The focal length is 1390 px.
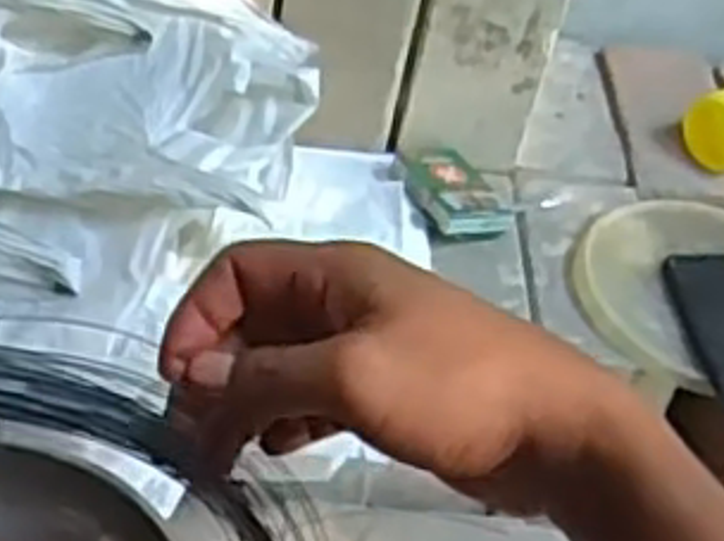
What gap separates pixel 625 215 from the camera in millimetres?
1113

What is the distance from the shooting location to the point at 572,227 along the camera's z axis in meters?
1.111

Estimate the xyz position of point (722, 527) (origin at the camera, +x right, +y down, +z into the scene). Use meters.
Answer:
(0.099, 0.071, 0.394)

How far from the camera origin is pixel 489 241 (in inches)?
43.13

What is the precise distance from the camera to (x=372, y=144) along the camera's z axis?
113.0 centimetres

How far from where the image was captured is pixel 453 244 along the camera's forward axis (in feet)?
3.574

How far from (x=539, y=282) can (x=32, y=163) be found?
39.7 cm

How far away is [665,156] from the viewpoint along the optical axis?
3.915ft

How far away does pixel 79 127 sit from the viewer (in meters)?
0.932

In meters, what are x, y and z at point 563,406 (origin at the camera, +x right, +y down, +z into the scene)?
(0.059, 0.040, 0.421)

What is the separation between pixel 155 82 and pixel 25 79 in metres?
0.089

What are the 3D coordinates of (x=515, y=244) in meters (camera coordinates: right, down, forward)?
(0.119, -0.021, 1.097)

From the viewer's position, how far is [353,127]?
112.2cm

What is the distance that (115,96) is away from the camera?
93.9cm
